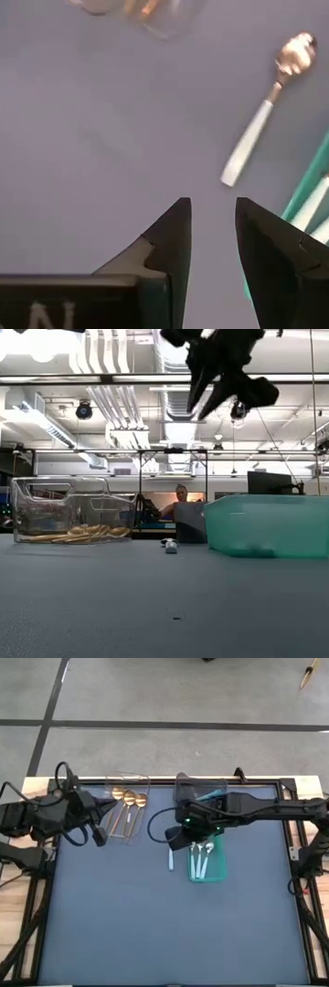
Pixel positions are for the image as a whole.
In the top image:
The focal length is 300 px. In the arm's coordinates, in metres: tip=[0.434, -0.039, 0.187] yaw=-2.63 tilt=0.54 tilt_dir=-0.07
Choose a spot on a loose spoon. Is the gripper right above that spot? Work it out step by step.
Loose spoon: pixel (266, 114)
Where the gripper would land: (292, 169)
Offset right in the image: about -0.023 m
Offset up in the image: about 0.051 m
Image right, in the arm's axes = (cos(yaw), sin(yaw)) = (cos(-2.63), sin(-2.63)) = (-0.872, -0.490)
Image up, in the arm's axes = (-sin(yaw), cos(yaw)) = (0.490, -0.872)
Move = offset right * image right + offset up * image up = -0.023 * (-0.872, -0.490) + 0.051 * (0.490, -0.872) = (0.045, -0.033) m
New position = tip + move = (0.434, -0.039) + (0.045, -0.033) = (0.479, -0.072) m
Distance to move = sqrt(0.045^2 + (-0.033)^2) = 0.056 m
Lined up (within 0.02 m)? 0.056 >= 0.02, so no
